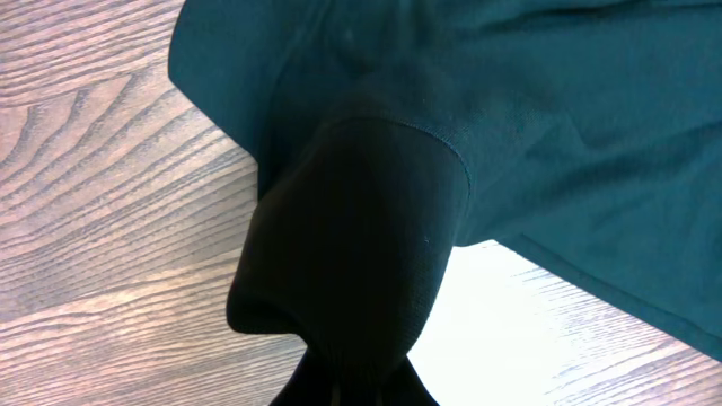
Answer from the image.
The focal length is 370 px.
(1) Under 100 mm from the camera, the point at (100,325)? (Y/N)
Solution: N
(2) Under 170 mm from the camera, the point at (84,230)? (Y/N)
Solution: N
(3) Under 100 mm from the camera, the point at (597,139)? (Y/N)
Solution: N
